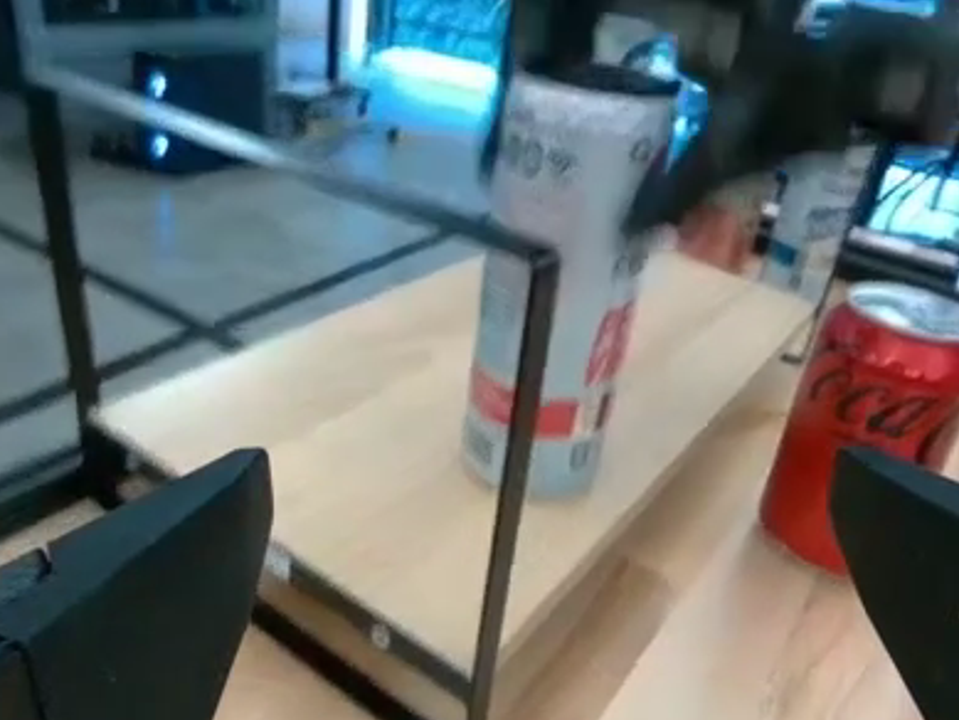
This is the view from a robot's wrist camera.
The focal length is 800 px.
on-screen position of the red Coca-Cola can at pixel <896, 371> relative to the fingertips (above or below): above
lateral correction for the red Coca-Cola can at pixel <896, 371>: 157 mm to the right
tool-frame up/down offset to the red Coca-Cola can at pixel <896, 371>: 63 mm down
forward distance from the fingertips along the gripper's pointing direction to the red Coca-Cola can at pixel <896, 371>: 200 mm
